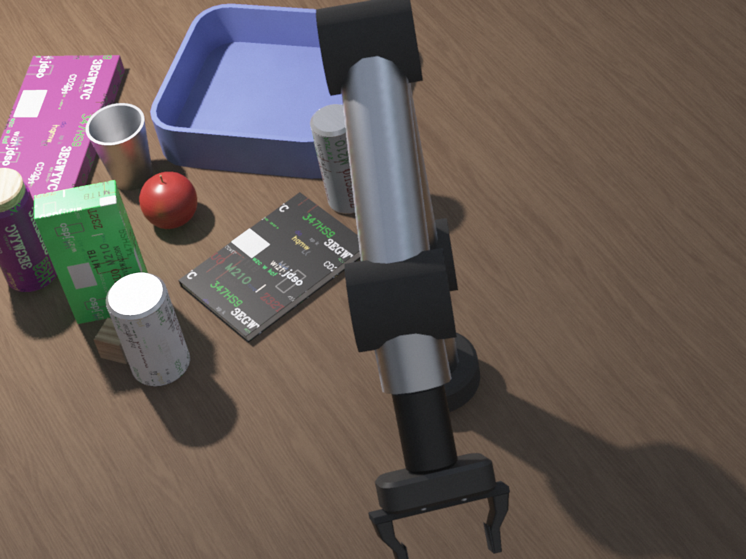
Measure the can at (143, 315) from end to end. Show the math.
Physical size ≈ 13.1 cm
Opposite edges: (128, 276), (169, 383)
Size in the image = √((169 - 128)² + (383 - 276)²) = 115 px
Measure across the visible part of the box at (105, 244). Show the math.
Physical size ≈ 9.5 cm
Opposite edges: (52, 263), (134, 234)
Size in the image = √((134 - 52)² + (263 - 234)²) = 87 px
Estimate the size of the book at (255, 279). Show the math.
Physical size ≈ 18.7 cm
Opposite edges: (211, 312), (336, 219)
Size in the image = √((336 - 211)² + (312 - 219)²) = 156 px
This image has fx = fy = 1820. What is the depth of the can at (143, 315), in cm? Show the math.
Depth = focal length × physical size / size in the image = 1820 × 13.1 / 115 = 207.3 cm
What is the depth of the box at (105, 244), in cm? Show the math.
Depth = focal length × physical size / size in the image = 1820 × 9.5 / 87 = 198.7 cm
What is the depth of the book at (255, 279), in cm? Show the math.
Depth = focal length × physical size / size in the image = 1820 × 18.7 / 156 = 218.2 cm
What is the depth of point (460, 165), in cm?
215.8
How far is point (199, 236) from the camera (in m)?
2.141
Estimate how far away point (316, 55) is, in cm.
232.2
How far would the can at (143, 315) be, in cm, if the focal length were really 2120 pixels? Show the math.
Depth = focal length × physical size / size in the image = 2120 × 13.1 / 115 = 241.5 cm
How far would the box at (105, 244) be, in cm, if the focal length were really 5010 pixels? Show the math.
Depth = focal length × physical size / size in the image = 5010 × 9.5 / 87 = 547.1 cm
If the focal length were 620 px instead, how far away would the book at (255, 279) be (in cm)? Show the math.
Depth = focal length × physical size / size in the image = 620 × 18.7 / 156 = 74.3 cm
